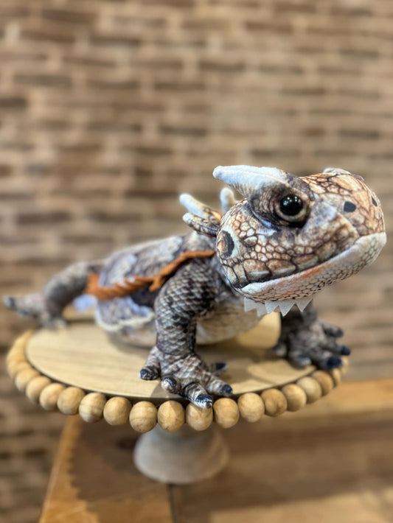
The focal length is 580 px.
| the stuffed lizard plush observed depth | 39 centimetres |
| camera range to the wooden bead seen at [143, 417] | 39 centimetres |
| camera range to the point at [245, 227] | 37 centimetres |
